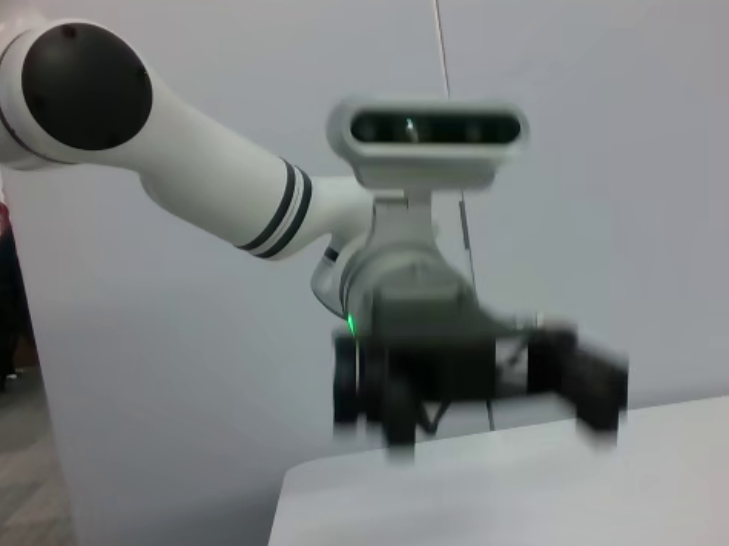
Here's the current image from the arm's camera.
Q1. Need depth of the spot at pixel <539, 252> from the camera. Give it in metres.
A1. About 0.830 m from the camera.

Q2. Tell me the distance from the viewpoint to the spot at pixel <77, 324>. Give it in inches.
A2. The camera is 33.1 in from the spot at pixel <77, 324>.

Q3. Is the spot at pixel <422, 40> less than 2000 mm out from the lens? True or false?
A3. True

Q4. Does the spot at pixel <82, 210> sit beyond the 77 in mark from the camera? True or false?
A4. False

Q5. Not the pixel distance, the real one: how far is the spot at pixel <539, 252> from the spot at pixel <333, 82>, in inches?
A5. About 9.3 in, straight-line.

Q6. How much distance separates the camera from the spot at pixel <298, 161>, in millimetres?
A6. Estimated at 819 mm.

